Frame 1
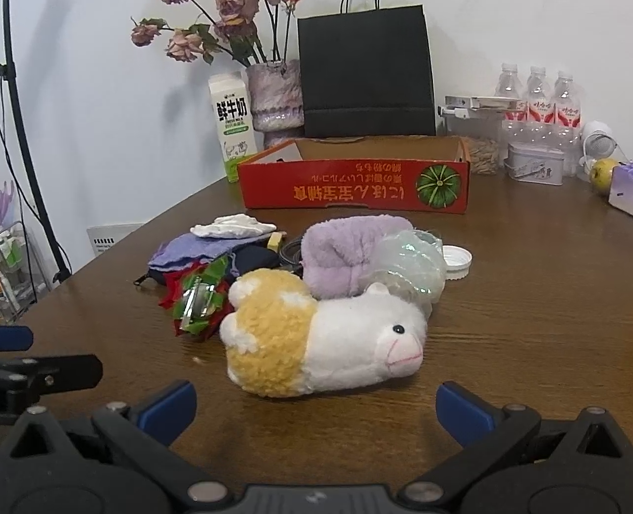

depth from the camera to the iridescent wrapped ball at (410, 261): 24.4 cm
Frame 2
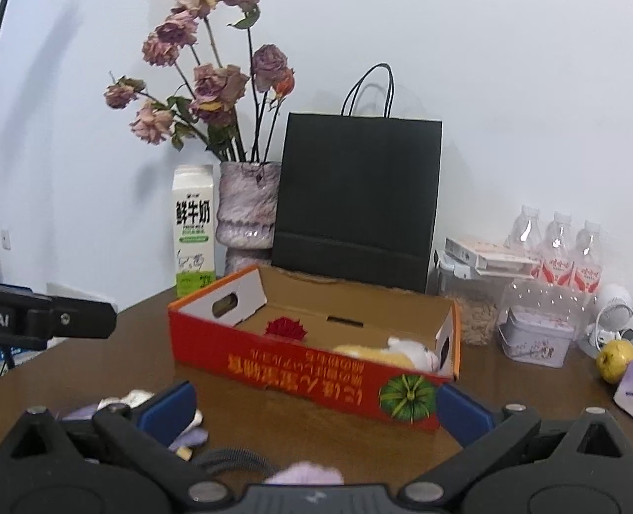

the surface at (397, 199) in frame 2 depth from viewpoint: 52.7 cm
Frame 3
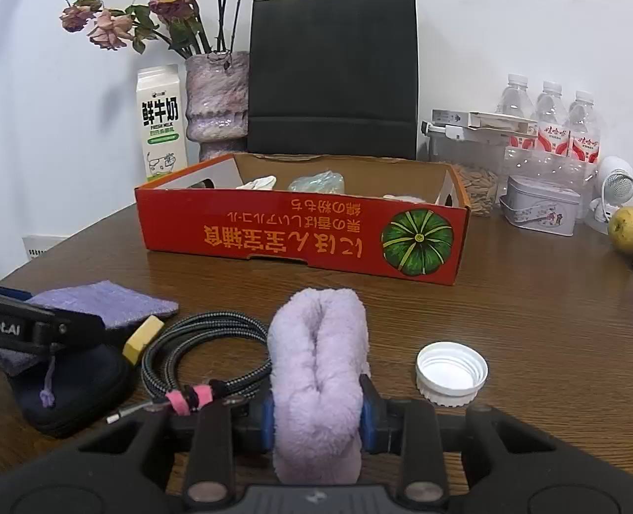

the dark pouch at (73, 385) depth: 15.9 cm
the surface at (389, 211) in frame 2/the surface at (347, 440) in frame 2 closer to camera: The surface at (347, 440) in frame 2
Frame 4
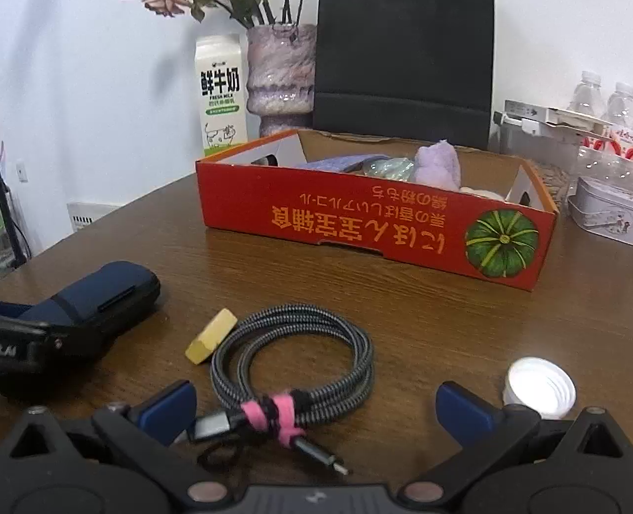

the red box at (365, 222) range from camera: 30.2 cm
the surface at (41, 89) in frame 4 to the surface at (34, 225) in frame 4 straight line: 63.7 cm
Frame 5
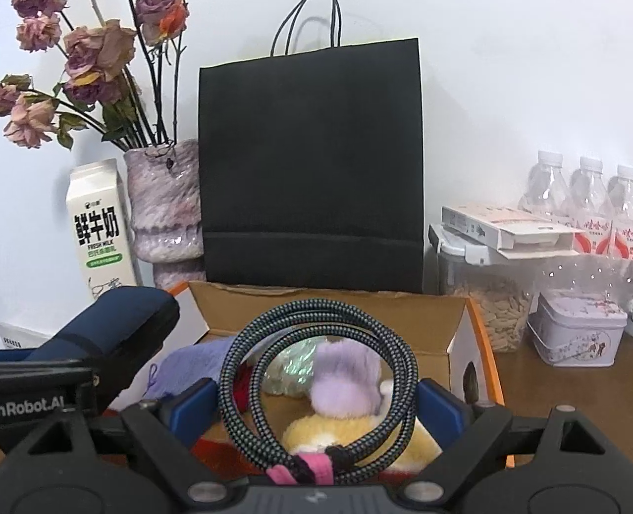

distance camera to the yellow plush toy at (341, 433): 20.3 cm
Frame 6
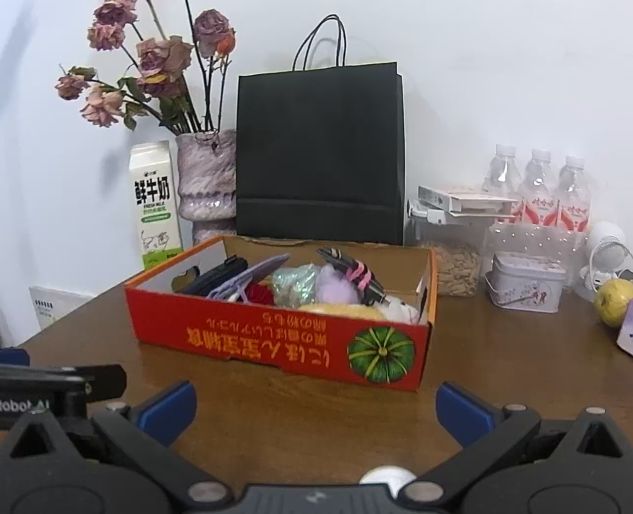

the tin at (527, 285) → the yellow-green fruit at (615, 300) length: 13.5 cm
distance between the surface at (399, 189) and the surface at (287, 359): 27.9 cm
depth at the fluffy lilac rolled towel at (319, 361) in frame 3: 12.7 cm
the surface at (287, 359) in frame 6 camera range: 33.4 cm
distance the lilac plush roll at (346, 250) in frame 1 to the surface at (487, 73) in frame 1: 62.6 cm
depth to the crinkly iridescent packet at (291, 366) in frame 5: 29.6 cm
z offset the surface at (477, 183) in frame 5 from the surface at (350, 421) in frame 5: 22.3 cm
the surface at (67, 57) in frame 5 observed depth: 28.4 cm
